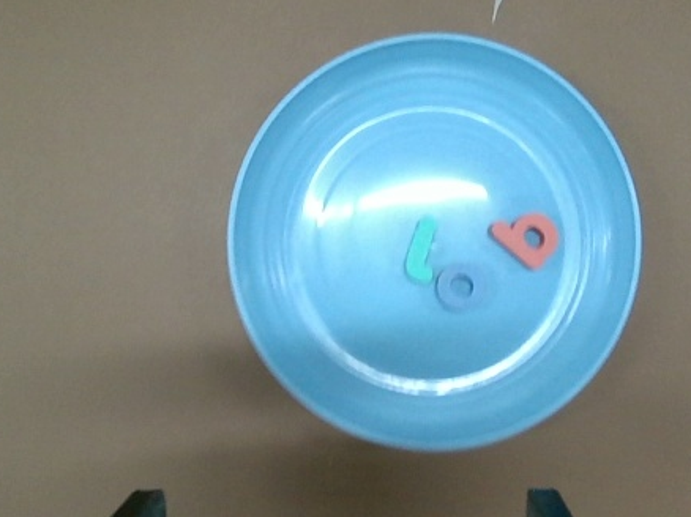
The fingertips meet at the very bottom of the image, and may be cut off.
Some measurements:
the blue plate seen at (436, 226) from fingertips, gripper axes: 35 millimetres right / 72 millimetres up / 148 millimetres forward
